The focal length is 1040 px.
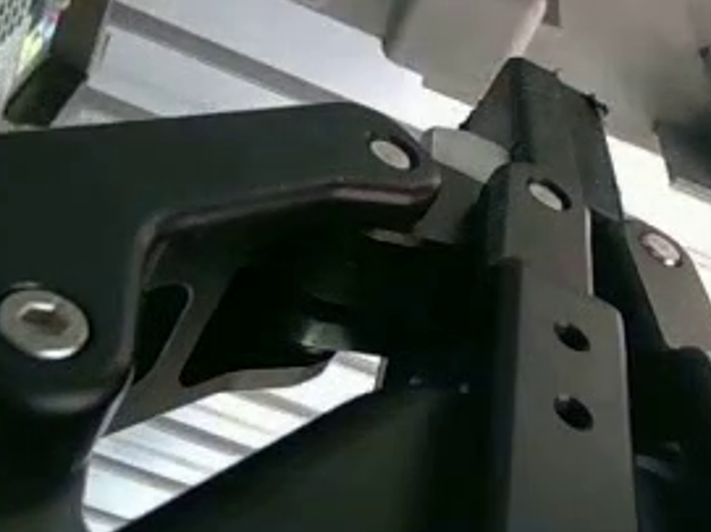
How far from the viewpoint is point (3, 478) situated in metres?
0.077

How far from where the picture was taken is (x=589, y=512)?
0.077 m

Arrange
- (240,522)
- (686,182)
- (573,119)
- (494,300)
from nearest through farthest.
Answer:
(240,522) < (494,300) < (573,119) < (686,182)

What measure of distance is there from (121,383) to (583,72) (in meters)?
0.316

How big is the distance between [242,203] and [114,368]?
0.027m

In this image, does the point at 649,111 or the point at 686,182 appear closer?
the point at 686,182

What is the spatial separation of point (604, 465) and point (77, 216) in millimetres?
47

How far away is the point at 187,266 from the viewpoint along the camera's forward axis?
0.100 metres

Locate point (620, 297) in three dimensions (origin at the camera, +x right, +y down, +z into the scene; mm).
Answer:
(32, 4, 122)

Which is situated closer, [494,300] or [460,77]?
[494,300]

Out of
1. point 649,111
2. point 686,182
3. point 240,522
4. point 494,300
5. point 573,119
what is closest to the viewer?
point 240,522

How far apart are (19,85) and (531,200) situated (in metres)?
0.274

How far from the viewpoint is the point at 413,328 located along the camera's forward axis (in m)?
0.119

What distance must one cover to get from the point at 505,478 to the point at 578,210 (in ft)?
0.195

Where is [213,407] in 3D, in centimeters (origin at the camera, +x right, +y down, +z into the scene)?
(-6.5, 6.5, 50.1)

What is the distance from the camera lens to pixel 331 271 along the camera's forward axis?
0.116m

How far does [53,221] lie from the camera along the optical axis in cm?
8.7

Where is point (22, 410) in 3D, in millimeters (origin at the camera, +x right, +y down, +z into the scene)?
(-22, 9, 72)

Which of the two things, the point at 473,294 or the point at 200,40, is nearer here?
the point at 473,294

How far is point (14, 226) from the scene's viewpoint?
0.085 metres

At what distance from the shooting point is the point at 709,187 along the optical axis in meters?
0.350

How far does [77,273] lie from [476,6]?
0.489 ft

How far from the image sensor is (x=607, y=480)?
0.266 feet
